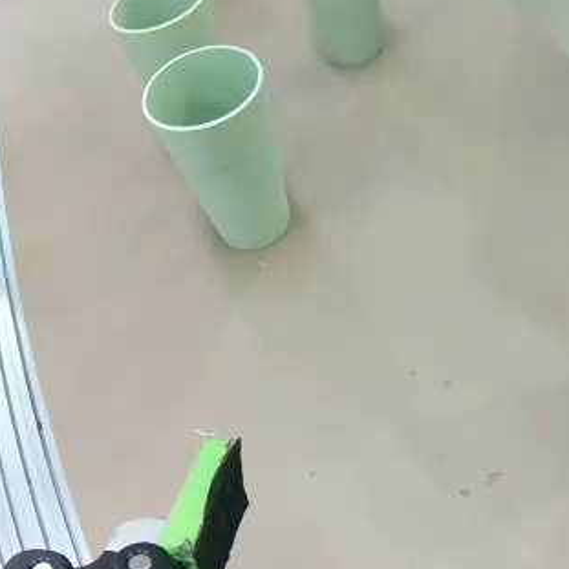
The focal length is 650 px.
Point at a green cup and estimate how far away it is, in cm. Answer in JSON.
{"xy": [225, 128], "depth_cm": 42.3}
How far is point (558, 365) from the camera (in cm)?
46.9
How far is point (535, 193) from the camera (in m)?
0.559
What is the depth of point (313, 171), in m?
0.598
